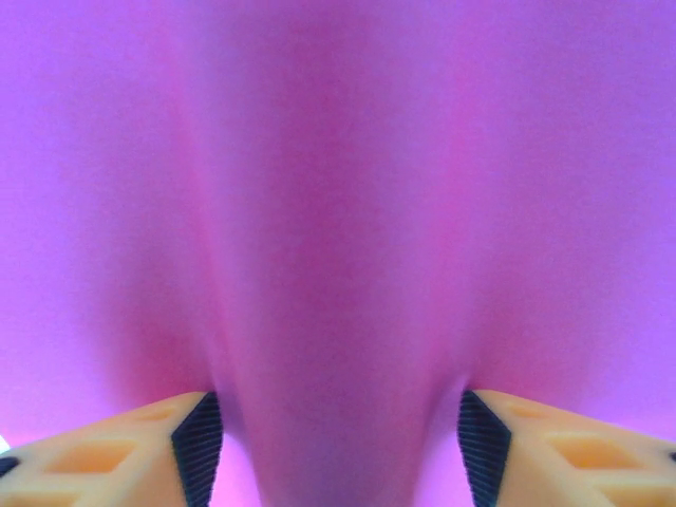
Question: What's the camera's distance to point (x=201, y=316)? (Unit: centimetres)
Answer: It's roughly 7.8 centimetres from the lens.

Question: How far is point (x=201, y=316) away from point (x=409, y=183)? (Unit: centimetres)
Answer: Around 4.5 centimetres.

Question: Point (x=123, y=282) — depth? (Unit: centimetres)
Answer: Its depth is about 7.6 centimetres.

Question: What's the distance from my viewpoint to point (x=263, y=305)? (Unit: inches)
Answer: Looks like 2.8 inches.

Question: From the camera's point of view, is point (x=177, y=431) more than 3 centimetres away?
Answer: Yes.

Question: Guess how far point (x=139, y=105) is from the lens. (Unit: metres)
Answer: I'd estimate 0.063 metres.

